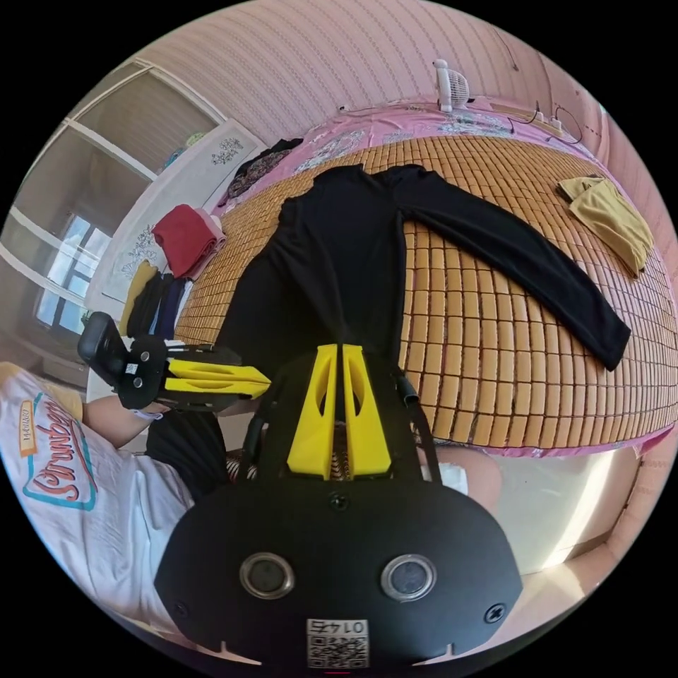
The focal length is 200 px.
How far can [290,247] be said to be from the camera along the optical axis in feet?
1.42

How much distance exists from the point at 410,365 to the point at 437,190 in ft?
1.19

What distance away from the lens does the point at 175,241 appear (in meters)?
0.60

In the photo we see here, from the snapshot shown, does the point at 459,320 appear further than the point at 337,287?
No

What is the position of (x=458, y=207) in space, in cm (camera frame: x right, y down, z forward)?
(21.9, -25.4, 27.0)

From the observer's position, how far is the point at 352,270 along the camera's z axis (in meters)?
0.34

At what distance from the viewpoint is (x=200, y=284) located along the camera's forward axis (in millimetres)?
676

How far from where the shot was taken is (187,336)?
595mm

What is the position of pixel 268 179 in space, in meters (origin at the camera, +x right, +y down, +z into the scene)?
(-0.374, -0.871, 0.781)

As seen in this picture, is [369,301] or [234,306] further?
[234,306]

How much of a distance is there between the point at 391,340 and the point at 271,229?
20.95 inches

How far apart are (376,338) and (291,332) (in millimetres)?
164

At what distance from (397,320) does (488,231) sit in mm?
224

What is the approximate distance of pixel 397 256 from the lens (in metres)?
0.30

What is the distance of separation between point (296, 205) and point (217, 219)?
24.53 inches

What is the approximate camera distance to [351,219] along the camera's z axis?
383mm

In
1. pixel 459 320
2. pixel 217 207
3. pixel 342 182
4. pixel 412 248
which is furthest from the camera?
pixel 217 207

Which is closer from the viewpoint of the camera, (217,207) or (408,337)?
(408,337)

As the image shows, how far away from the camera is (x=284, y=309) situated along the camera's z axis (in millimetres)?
384

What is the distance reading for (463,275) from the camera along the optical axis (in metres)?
0.25

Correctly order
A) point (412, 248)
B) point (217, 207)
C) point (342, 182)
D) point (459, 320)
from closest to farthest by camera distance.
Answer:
point (459, 320) → point (412, 248) → point (342, 182) → point (217, 207)

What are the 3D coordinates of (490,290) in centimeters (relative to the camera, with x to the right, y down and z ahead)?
(21.6, -7.9, 22.8)

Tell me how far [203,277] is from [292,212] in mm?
499
